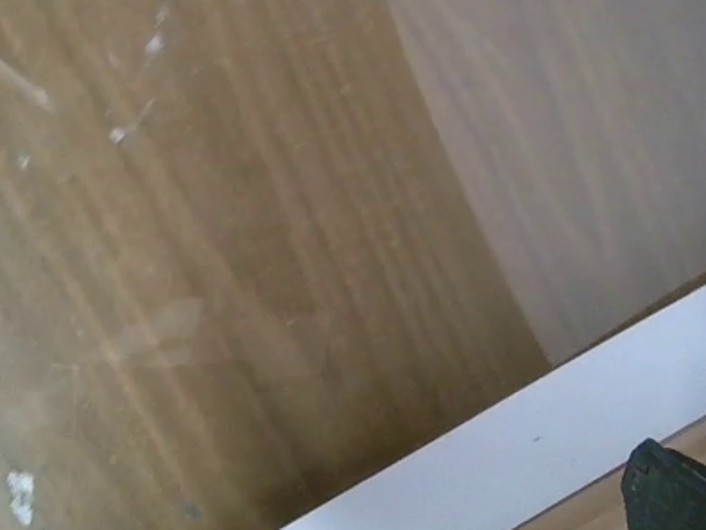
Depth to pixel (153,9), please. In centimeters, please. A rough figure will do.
~15 cm.
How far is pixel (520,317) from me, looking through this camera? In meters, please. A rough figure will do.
~0.17 m.
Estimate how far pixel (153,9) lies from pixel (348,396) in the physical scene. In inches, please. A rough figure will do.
~4 in.
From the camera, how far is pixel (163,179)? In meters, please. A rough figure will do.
~0.15 m.
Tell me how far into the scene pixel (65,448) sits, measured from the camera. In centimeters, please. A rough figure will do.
~15 cm.
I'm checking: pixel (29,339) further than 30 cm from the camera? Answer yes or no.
No.
